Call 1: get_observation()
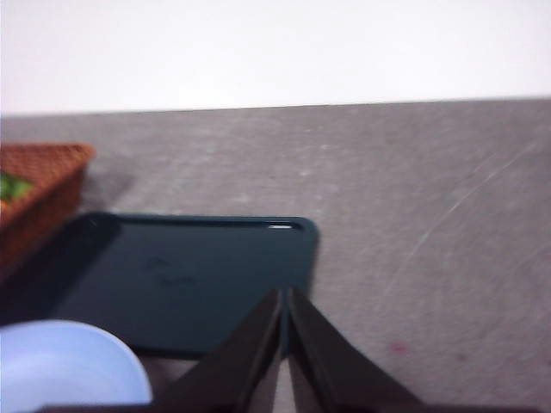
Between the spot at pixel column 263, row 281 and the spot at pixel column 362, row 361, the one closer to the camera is the spot at pixel column 362, row 361.
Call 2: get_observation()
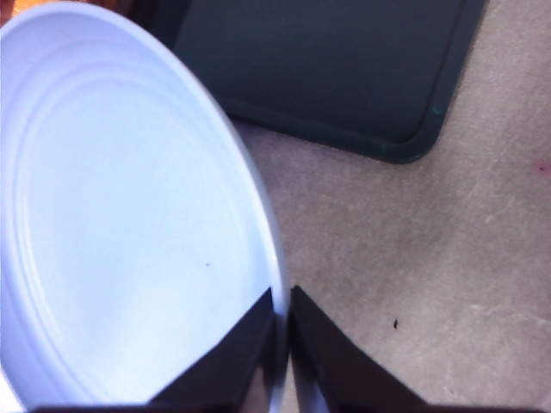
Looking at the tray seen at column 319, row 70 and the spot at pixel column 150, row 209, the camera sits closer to the spot at pixel column 150, row 209.
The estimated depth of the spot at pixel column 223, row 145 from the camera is 103 millimeters.
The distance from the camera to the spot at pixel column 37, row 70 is 152 millimeters.
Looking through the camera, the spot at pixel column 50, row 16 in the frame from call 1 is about 695 millimeters away.
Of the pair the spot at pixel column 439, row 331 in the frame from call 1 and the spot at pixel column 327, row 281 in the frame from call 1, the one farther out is the spot at pixel column 327, row 281 in the frame from call 1.
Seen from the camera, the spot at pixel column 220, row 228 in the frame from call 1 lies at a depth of 386 millimeters.
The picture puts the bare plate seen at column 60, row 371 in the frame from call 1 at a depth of 262 millimeters.
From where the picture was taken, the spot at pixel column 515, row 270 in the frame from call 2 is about 236 millimeters away.
